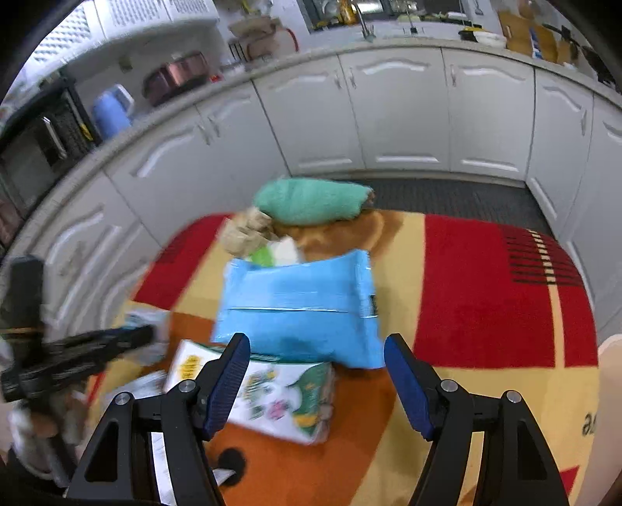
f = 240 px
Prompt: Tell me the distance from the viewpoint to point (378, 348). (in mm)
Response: 144 mm.

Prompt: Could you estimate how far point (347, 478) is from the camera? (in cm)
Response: 10.9 cm.

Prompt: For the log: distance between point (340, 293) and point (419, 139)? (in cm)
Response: 114.4 cm.

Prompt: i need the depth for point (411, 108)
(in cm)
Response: 82.1 cm.

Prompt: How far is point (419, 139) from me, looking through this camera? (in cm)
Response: 93.8 cm.

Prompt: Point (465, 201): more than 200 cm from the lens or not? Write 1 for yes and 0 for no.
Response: 0

